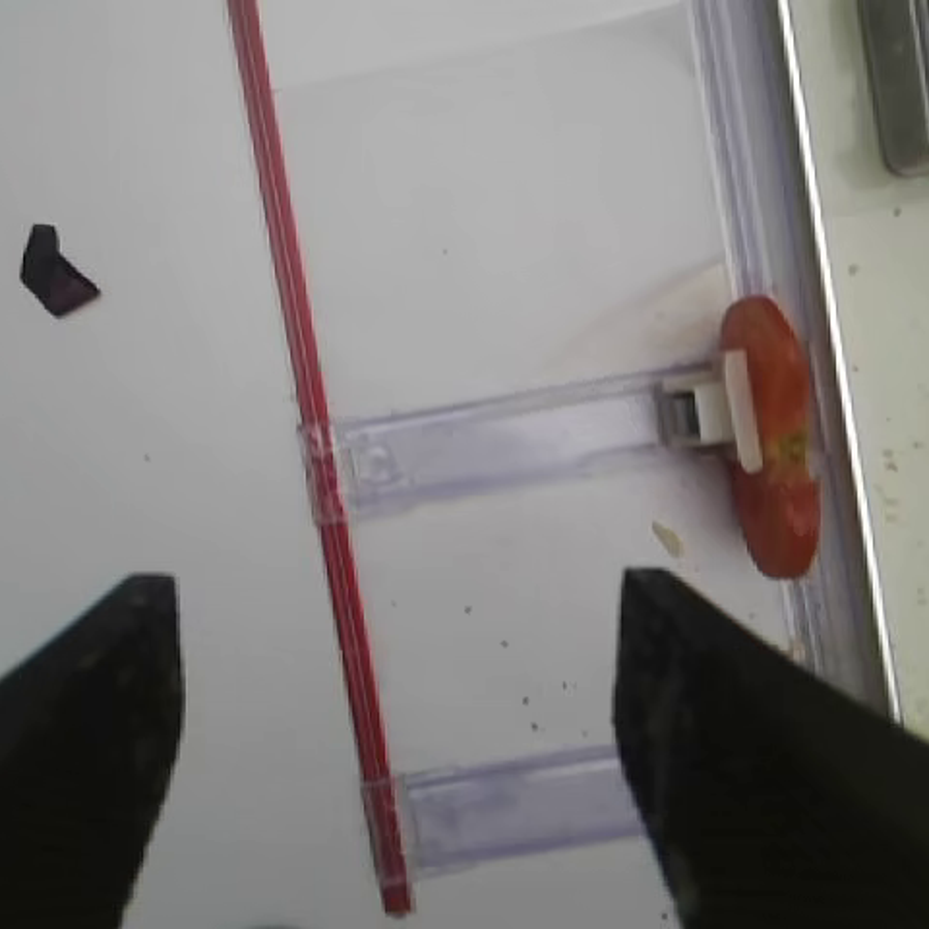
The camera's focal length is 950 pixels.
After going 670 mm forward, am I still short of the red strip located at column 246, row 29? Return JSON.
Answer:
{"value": false}
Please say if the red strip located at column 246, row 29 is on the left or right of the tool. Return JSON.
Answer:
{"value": "left"}
